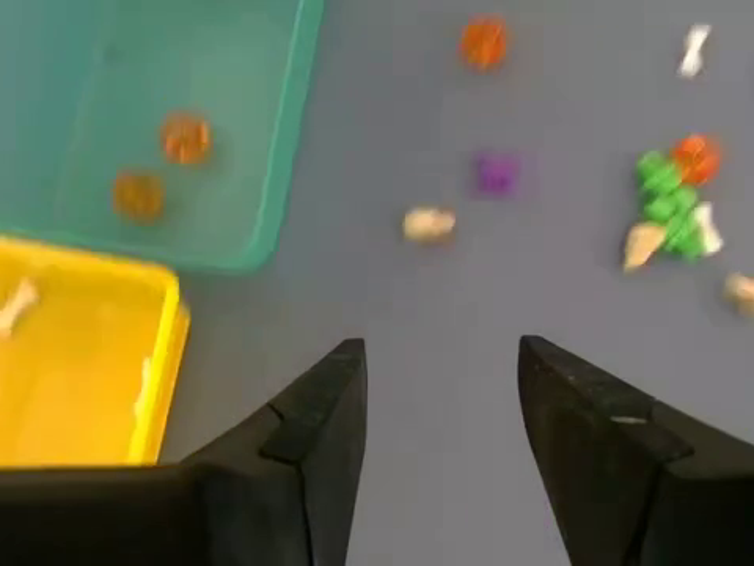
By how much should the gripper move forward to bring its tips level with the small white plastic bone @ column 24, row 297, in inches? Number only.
4.9

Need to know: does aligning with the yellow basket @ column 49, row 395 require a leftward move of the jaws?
Yes.

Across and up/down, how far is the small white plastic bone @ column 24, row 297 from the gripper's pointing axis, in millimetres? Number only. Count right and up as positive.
[-184, -36]

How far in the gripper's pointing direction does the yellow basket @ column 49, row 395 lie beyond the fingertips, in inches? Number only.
4.3

